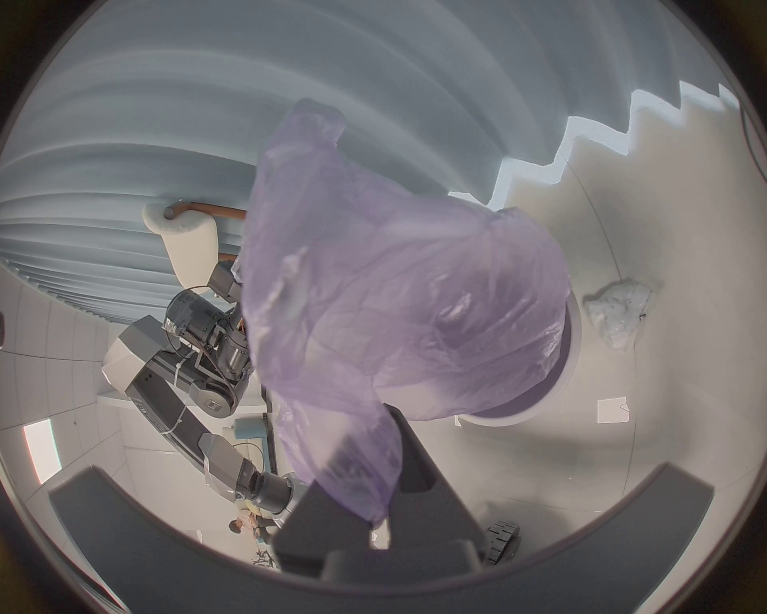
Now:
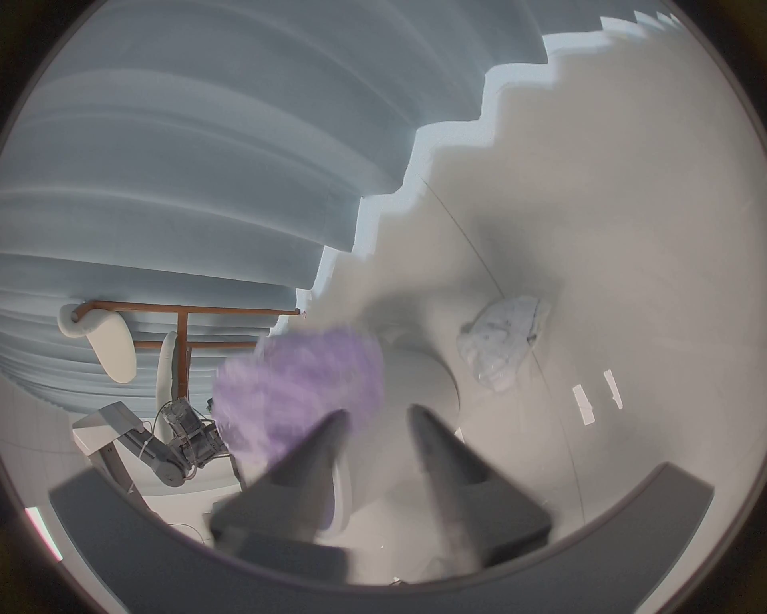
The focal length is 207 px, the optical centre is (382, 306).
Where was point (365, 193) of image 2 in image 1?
[511, 155]
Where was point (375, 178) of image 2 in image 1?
[537, 148]
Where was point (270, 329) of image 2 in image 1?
hidden
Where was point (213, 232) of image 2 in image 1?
[357, 152]
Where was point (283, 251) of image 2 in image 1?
[413, 188]
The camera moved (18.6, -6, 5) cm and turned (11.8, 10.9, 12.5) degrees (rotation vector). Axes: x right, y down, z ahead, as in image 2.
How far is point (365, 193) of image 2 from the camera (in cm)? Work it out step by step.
In image 1: (511, 155)
Lens distortion: too large to triangulate
Estimated depth: about 43.4 cm
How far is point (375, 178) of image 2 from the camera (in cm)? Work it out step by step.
In image 1: (537, 148)
Lens distortion: too large to triangulate
Estimated depth: about 34.2 cm
